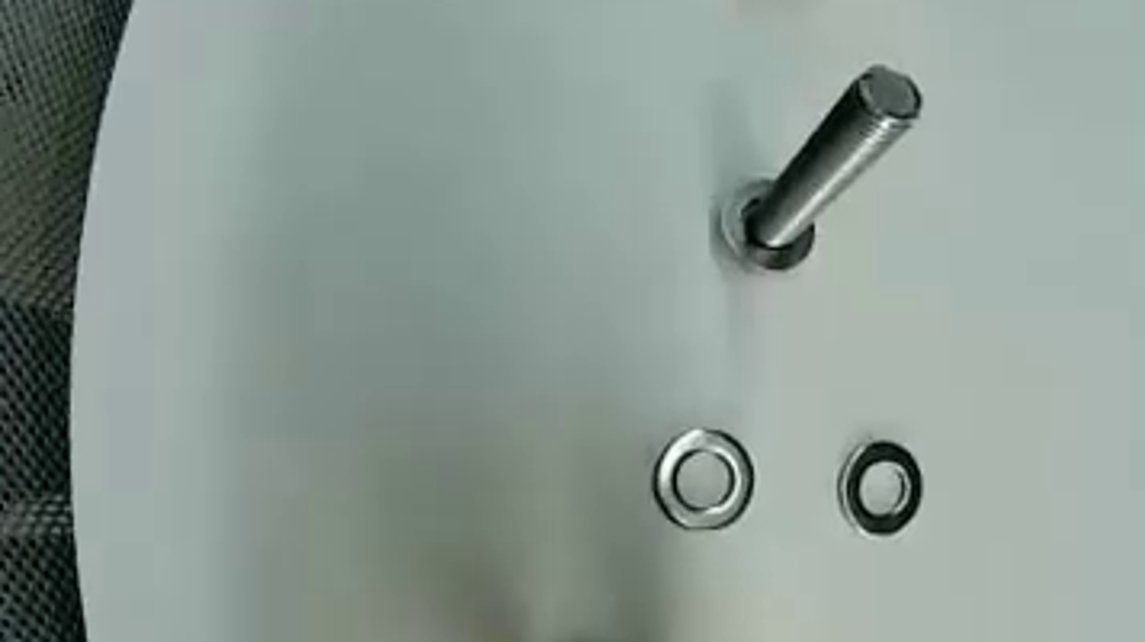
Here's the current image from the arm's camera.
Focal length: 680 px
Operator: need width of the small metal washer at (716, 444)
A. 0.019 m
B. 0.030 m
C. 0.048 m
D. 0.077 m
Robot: A
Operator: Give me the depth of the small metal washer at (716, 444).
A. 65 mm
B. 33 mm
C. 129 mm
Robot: C
